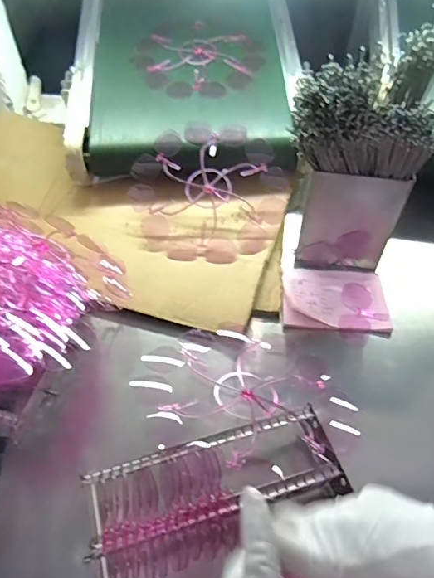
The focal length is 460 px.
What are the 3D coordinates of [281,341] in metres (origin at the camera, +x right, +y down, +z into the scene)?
(0.105, 0.085, 0.756)

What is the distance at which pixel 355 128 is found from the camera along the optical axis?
1.919ft

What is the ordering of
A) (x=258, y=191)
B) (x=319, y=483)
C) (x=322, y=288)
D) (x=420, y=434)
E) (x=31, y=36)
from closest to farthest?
(x=319, y=483)
(x=420, y=434)
(x=322, y=288)
(x=258, y=191)
(x=31, y=36)

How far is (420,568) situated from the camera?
260 millimetres

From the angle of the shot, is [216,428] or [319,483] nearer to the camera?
[319,483]

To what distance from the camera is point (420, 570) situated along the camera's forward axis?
0.851 feet

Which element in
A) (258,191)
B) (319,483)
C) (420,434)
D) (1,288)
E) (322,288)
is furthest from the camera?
(258,191)

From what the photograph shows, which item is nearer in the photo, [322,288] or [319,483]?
[319,483]

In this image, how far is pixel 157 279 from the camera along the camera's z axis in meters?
0.800

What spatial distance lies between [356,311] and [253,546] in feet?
1.809

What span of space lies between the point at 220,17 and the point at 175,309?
0.704 m

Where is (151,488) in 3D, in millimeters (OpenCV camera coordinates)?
(-74, 226, 522)

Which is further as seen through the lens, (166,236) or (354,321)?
(166,236)

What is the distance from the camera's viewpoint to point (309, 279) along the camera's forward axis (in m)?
0.809

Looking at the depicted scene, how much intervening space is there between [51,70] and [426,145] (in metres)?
0.897

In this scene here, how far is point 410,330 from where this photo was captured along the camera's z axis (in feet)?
2.459

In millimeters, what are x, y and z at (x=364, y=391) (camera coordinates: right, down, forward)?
(229, 159, 722)

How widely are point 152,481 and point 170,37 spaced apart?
0.922m

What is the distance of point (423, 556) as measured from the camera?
0.863ft

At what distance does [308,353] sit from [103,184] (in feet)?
1.753

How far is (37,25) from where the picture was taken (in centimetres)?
102.8

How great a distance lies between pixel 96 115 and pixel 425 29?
23.25 inches

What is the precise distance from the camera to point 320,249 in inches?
32.33
